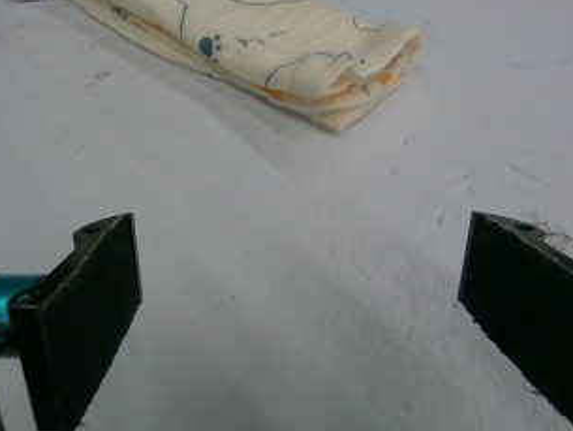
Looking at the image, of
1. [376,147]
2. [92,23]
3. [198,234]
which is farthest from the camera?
[92,23]

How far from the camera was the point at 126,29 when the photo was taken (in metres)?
0.239

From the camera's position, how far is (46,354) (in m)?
0.060

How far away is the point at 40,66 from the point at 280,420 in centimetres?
23.3

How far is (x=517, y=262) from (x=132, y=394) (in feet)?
0.360

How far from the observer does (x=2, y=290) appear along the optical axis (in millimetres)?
68

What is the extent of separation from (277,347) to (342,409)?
0.026 meters

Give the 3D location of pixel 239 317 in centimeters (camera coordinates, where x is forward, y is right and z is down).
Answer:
(13.5, -1.6, 3.4)

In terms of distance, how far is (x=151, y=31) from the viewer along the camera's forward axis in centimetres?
22.9

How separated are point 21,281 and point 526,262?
0.095 metres

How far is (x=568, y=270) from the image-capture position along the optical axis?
73mm

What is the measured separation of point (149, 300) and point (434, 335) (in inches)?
3.73

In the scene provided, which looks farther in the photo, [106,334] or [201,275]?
[201,275]

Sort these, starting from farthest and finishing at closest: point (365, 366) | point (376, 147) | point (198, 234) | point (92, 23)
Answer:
1. point (92, 23)
2. point (376, 147)
3. point (198, 234)
4. point (365, 366)

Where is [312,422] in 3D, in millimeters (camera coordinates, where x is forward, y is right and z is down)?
(116, 7, 59)

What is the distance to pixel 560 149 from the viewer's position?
0.177 m

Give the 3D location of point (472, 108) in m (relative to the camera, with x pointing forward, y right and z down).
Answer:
(0.194, 0.085, -0.049)

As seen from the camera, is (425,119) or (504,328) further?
(425,119)

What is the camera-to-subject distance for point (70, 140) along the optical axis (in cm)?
19.0

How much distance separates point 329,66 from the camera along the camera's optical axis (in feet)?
0.531

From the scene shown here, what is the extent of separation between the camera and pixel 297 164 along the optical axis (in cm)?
17.5

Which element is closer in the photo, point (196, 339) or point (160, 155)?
point (196, 339)

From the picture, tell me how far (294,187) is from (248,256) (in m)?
0.037
